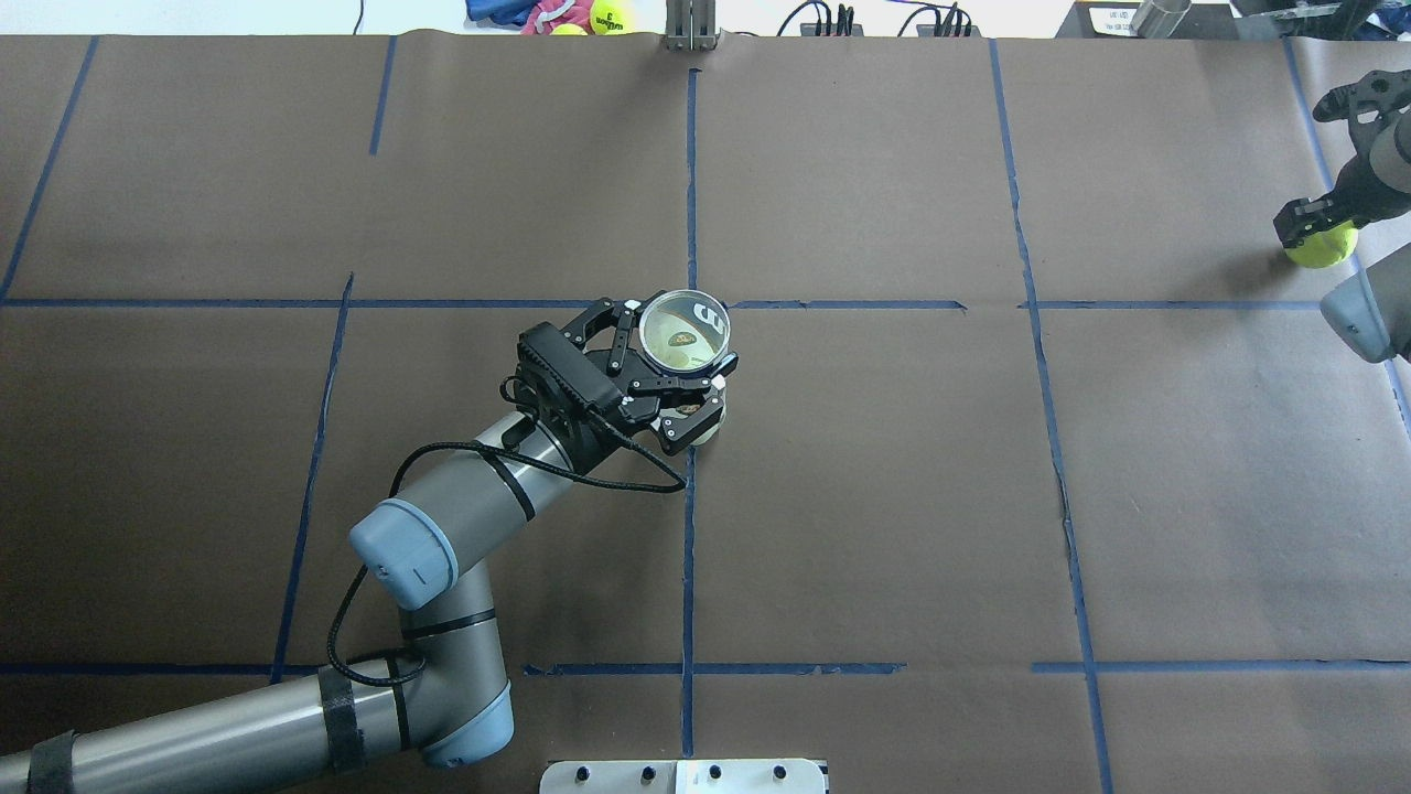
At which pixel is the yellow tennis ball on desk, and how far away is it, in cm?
(607, 17), 112.3 cm
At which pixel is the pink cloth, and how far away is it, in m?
(580, 14), 1.148 m
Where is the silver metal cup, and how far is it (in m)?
(1154, 19), 1.075 m
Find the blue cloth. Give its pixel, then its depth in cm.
(517, 11), 116.7 cm
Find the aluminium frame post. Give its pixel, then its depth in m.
(690, 27), 0.994 m
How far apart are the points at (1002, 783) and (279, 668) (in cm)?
70.1
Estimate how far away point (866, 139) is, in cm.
98.2
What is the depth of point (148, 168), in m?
0.956
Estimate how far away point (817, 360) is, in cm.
87.2
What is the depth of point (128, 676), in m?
0.744
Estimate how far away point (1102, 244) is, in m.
0.933
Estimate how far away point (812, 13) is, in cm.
114.9
